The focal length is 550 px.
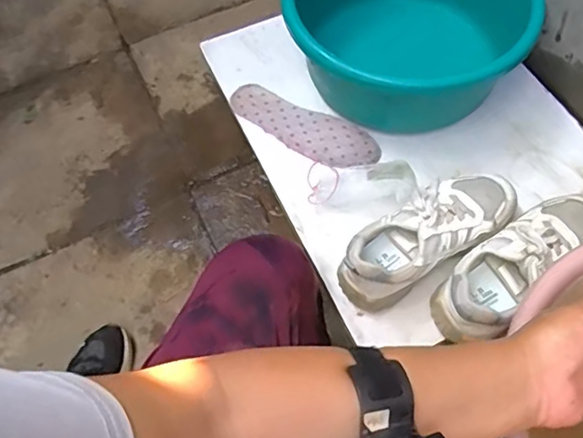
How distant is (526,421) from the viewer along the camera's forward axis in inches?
14.63

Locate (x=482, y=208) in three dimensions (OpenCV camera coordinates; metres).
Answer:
(0.239, -0.014, 0.673)

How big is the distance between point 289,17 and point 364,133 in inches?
7.82

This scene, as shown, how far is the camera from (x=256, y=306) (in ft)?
1.871

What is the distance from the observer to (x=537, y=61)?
82.6 centimetres

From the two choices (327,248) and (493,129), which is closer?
(327,248)

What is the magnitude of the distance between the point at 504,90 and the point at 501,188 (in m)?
0.221

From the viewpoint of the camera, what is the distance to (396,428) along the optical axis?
343 millimetres

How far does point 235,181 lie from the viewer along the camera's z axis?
120.0cm

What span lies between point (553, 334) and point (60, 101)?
4.248 feet

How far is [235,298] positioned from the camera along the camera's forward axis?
569 millimetres

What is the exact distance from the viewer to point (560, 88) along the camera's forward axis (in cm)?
81.1

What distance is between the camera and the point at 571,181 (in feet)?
2.434

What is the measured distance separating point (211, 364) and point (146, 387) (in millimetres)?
47

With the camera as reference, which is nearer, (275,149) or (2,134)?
(275,149)

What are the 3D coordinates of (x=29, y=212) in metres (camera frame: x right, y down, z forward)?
(-0.566, -0.016, 1.211)

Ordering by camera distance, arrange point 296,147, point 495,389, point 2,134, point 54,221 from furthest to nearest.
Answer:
point 2,134
point 54,221
point 296,147
point 495,389

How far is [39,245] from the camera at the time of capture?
1.182 metres

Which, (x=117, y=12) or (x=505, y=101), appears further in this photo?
(x=117, y=12)

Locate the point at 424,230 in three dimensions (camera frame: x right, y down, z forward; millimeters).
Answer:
(154, 13, 625)

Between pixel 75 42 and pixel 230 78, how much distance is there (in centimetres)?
76.8

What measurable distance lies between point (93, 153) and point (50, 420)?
3.622ft

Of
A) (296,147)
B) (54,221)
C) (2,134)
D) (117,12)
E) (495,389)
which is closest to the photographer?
(495,389)
